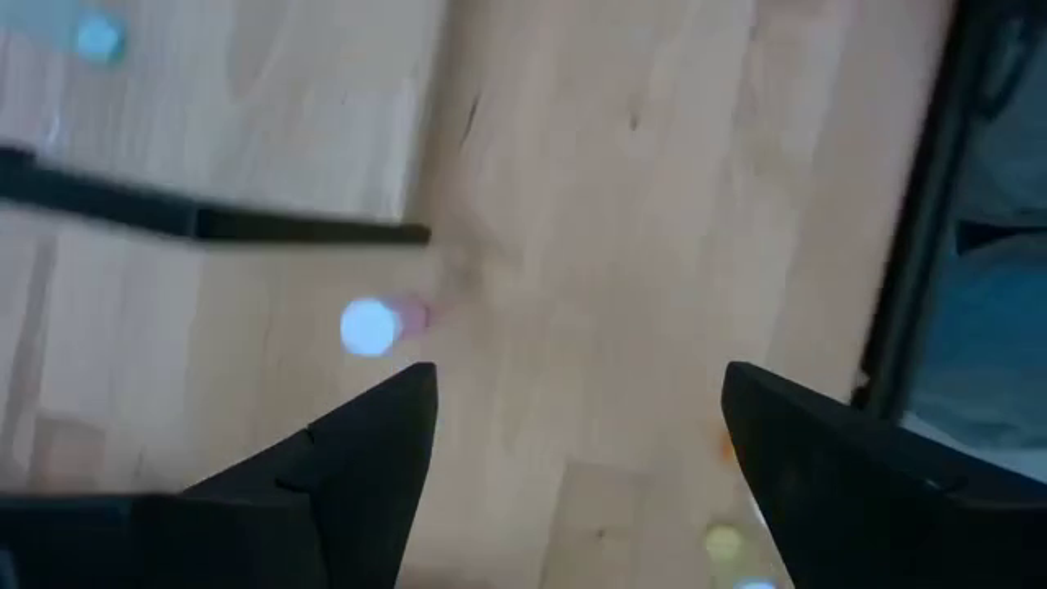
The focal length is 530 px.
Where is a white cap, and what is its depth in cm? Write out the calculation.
Location: (372, 326)
Edge pixels: (341, 327), (401, 327)
Size in the image = 401 - 341 = 60 px
Physical size ≈ 2.8 cm
Distance = focal length * physical size / size in the image = 530 * 2.8 / 60 = 24.7 cm
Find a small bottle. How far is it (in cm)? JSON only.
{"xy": [82, 35], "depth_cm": 25.2}
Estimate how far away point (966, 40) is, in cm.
26.7
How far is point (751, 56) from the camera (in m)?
0.277
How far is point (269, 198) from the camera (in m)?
0.260
